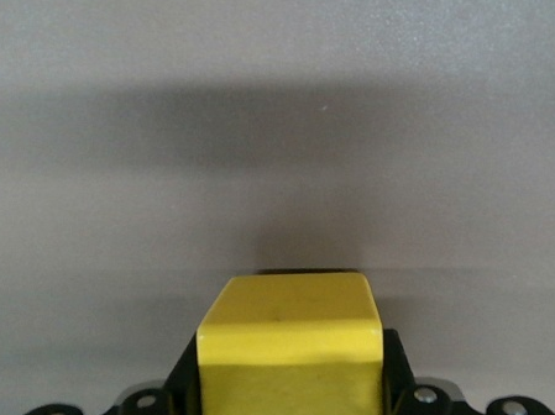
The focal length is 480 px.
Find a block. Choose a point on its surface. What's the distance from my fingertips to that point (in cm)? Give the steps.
Where the fingertips would meet: at (296, 352), depth ≈ 16.4 cm
Block: at (291, 342), depth ≈ 12.7 cm
Ahead = object depth - fingertip depth = 12.7 - 16.4 = -3.7 cm
Right of the fingertips ≈ 0.1 cm
Down from the fingertips ≈ -1.6 cm
Distance = √(ahead² + right² + down²) = √((-3.7)² + 0.1² + (-1.6)²) = 4.0 cm
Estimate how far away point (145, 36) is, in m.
0.159
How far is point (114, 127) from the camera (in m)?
0.167
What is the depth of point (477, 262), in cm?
17.0
